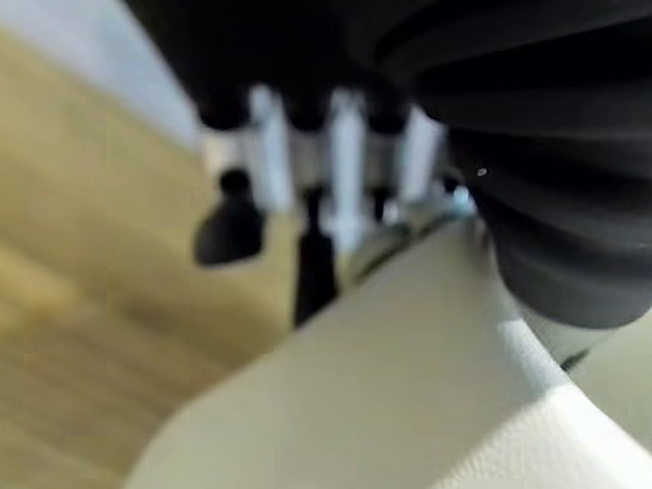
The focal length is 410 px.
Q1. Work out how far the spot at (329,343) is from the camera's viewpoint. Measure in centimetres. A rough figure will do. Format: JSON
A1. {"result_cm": 11}

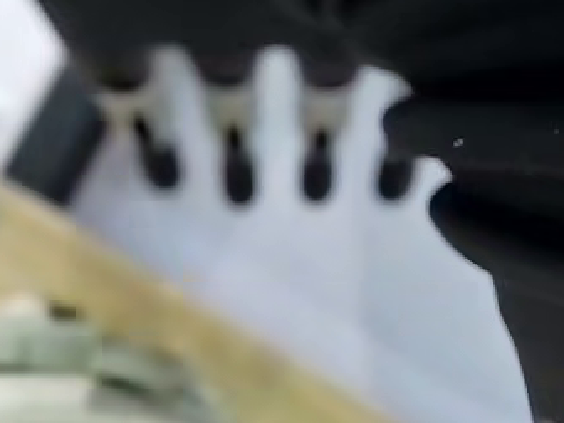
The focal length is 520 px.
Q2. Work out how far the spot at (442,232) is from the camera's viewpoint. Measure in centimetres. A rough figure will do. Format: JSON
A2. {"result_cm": 8}

